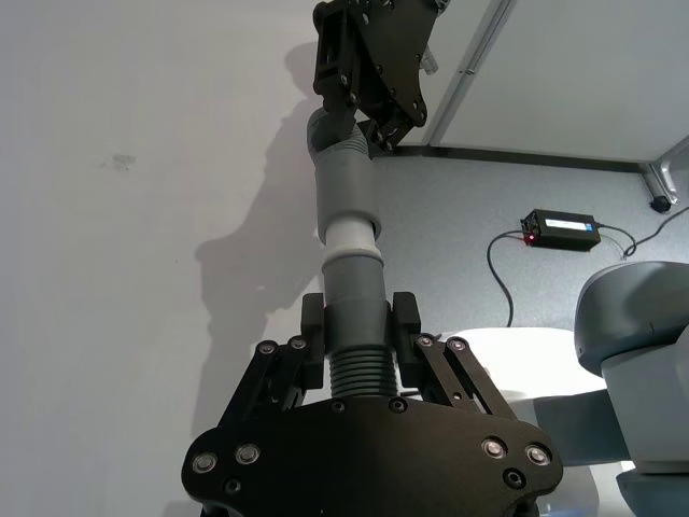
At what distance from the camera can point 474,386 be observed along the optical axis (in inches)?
5.64

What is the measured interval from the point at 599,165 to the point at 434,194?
89.5 cm

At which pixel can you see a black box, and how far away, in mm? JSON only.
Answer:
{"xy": [560, 228], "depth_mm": 1539}

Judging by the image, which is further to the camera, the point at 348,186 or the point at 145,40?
the point at 145,40

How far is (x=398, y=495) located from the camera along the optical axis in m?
0.10

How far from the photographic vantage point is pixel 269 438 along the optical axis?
117mm

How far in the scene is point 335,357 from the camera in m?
0.17

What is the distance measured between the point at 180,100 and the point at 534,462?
1.371 feet

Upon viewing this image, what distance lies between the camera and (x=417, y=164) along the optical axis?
1.61 metres

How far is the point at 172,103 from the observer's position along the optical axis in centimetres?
40.2

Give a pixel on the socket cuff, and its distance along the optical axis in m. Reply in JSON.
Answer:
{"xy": [342, 183], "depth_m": 0.206}

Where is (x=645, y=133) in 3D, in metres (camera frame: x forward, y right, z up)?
(1.652, 1.188, 0.500)

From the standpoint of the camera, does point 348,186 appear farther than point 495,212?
No

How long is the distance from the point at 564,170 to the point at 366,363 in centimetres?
195.4

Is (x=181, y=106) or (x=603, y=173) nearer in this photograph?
(x=181, y=106)

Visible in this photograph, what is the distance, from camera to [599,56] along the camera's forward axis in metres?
1.28

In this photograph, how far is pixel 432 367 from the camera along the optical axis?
149mm

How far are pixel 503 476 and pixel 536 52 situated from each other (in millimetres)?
1422

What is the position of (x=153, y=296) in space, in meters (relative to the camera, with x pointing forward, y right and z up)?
(0.292, -0.132, -0.025)
